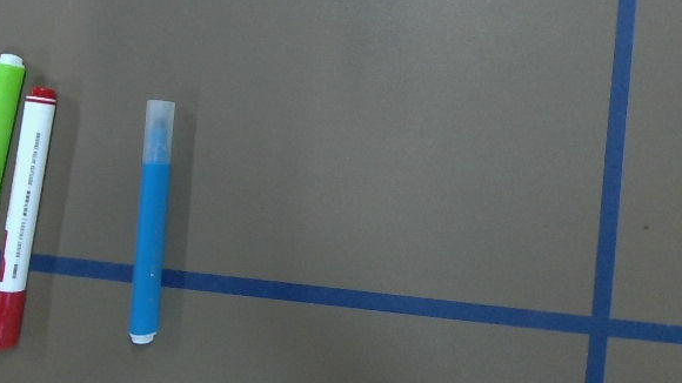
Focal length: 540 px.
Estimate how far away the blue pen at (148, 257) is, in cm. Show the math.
Physical span: about 13.3 cm
Opposite edges: (142, 344), (161, 101)
Apparent span = sqrt((161 - 142)^2 + (344 - 101)^2) = 244 px
Distance from the camera = focal length * physical span / apparent span = 540 * 13.3 / 244 = 29.4 cm
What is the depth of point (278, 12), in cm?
31.5
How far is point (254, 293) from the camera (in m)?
0.306
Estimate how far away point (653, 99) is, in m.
0.306
